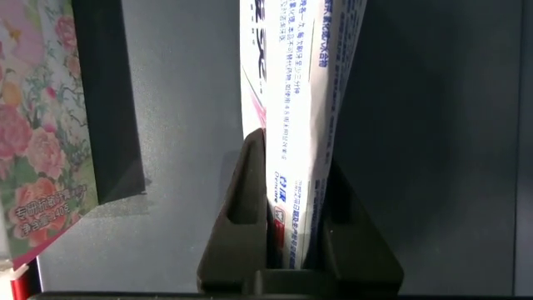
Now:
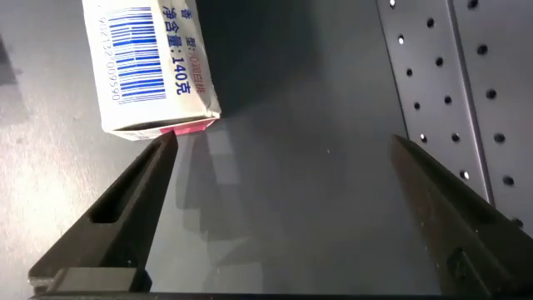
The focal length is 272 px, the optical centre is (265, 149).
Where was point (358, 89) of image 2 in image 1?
[480, 241]
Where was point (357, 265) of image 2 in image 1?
out of view
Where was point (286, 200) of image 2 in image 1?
out of view
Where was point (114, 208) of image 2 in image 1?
on the gripper
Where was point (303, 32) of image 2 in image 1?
[433, 170]
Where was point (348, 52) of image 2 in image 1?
[479, 199]
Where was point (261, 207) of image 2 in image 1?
out of view
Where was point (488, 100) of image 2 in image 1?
out of view
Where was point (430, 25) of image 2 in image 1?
out of view
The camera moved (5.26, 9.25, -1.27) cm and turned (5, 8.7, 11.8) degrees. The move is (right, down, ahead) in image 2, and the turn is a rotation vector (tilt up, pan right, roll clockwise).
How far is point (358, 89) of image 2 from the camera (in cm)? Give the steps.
In image 1: (480, 241)
Lens distortion: small
Corrected for the turn = (480, 241) rotated by (-5, -8.7, -11.8) degrees = (439, 218)
Parallax in y = 218 − 89 = 129 px
Pixels from centre = 218 − 149 = 69 px
Depth = (focal length × move down − pixels from centre × move ahead) / parallax = (272 × 9.25 − 69 × (-1.27)) / 129 = (2516 − (-87.63)) / 129 = 2603.63 / 129 = 20.2 cm
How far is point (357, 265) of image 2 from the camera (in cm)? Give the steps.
In image 1: out of view, so can't triangulate
Depth ≈ 20.2 cm
